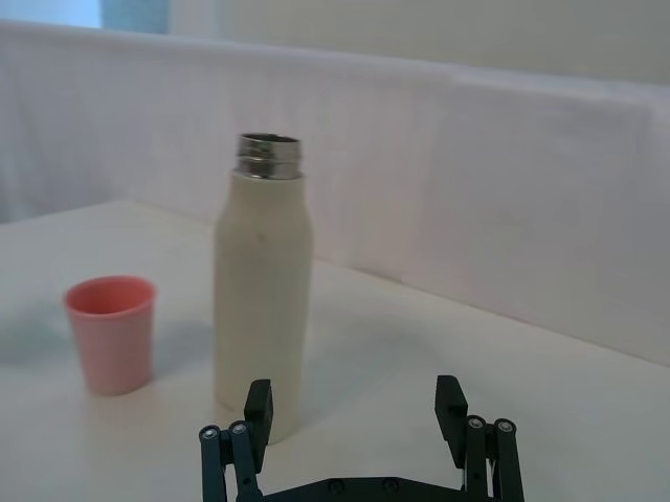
The cream-white thermos at x=263, y=288 and the pink cup lid at x=110, y=331: which is further from the camera?
pink cup lid
Whats the length of the pink cup lid at x=110, y=331
Measure in m. Digits only.
0.100
Let me check the distance from the cream-white thermos at x=263, y=288 to the pink cup lid at x=110, y=331. Measure in m. Digits only.
0.140
